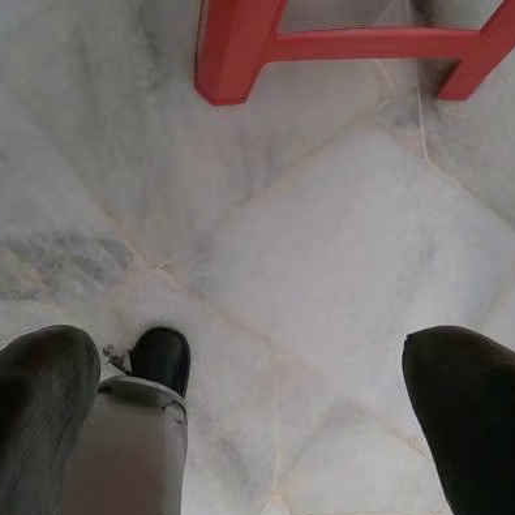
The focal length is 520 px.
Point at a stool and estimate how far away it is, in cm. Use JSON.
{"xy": [239, 38], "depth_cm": 47.3}
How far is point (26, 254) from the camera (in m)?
0.619
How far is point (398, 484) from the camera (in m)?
0.661
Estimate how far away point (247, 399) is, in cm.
64.4
